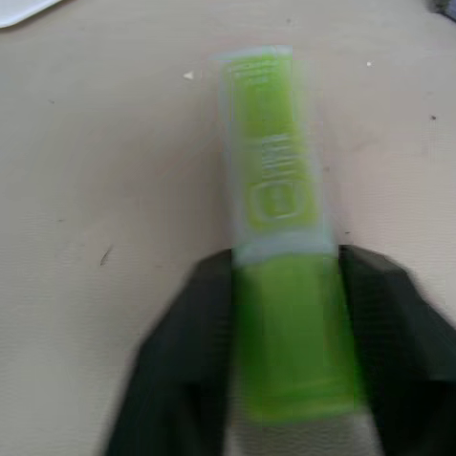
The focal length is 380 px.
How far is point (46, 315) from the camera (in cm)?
10.0
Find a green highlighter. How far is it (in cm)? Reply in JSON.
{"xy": [298, 371], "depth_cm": 7.8}
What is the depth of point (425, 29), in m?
0.144
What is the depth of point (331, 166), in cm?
11.7
